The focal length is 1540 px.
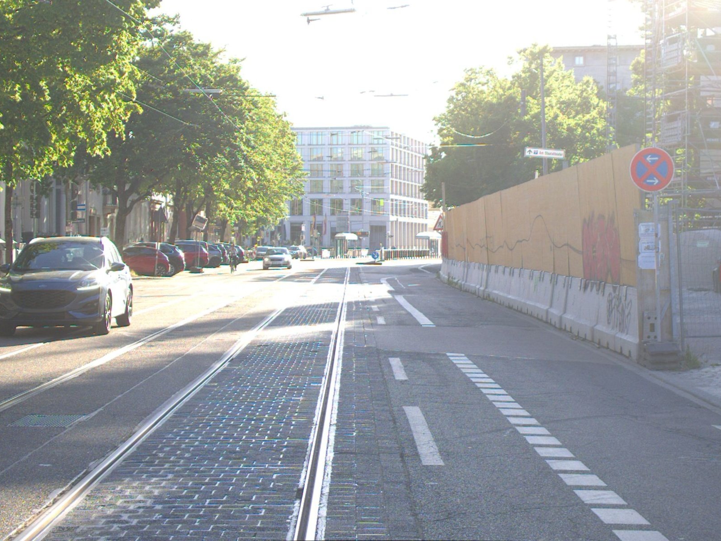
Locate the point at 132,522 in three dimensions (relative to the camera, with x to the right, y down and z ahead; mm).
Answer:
(-1218, 1340, 8276)

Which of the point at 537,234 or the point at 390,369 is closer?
the point at 390,369

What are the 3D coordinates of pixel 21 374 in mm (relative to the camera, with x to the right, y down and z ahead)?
(-3878, 1182, 17730)

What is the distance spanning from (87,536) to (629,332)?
53.7ft

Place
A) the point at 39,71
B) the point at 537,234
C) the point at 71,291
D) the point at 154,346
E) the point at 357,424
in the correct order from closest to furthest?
the point at 357,424, the point at 154,346, the point at 71,291, the point at 39,71, the point at 537,234

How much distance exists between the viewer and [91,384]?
16.3 m

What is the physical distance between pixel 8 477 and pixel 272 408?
4428 mm

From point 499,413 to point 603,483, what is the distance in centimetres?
422

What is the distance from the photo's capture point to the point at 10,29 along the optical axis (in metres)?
33.2

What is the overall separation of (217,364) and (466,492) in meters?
10.1

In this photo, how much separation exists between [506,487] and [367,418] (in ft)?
12.4

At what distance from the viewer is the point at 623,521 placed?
8.58 meters

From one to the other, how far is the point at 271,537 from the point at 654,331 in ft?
46.0

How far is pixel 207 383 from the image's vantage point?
1660 centimetres

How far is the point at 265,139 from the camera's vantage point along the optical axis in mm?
75297

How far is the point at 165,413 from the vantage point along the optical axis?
13.7 metres

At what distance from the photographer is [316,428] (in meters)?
12.5

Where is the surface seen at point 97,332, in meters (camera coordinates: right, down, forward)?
(-4.47, 1.04, 26.25)

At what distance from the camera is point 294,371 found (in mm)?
18488

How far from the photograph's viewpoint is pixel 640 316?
2257cm

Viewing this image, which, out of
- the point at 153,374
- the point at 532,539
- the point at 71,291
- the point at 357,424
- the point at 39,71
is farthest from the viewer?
the point at 39,71

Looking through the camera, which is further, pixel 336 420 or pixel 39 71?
pixel 39 71

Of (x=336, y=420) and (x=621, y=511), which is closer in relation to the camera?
(x=621, y=511)
